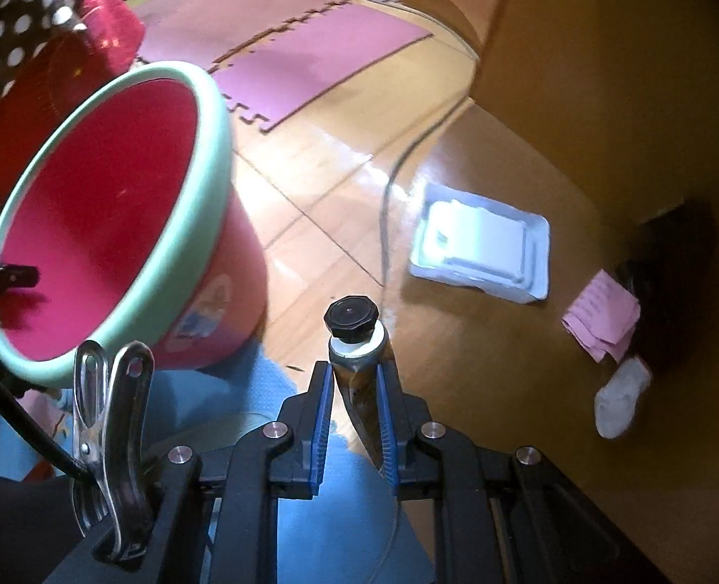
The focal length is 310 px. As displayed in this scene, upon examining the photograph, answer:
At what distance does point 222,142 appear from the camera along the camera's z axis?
0.144 meters

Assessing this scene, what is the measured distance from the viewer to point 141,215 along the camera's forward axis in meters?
0.283

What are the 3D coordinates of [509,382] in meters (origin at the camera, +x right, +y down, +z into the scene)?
(0.129, 0.079, 0.240)

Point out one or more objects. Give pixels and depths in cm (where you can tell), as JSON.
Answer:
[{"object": "stray sock", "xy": [619, 401]}, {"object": "floor", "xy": [356, 163], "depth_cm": 42.5}]

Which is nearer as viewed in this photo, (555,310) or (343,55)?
(555,310)

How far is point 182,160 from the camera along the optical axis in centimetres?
24.9

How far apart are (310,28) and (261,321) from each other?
25.43 inches

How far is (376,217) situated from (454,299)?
0.192 m

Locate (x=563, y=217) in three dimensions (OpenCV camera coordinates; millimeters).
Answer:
(218, -78, 274)

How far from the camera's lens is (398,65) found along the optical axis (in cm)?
47.9

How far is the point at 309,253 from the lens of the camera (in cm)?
39.5

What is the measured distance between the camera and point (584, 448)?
0.726 ft

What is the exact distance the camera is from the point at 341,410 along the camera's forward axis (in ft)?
1.147

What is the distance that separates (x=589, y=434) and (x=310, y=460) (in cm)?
30.4

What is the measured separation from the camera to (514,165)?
288mm

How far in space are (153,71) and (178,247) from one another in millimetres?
174

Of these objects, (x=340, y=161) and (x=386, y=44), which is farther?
(x=386, y=44)

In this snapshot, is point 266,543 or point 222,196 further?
point 222,196
